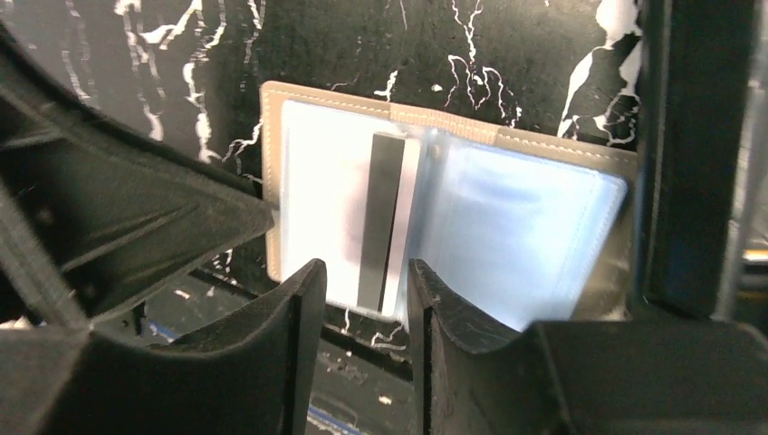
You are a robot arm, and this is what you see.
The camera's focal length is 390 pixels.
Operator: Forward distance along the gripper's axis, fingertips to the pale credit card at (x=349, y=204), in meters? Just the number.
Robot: 0.032
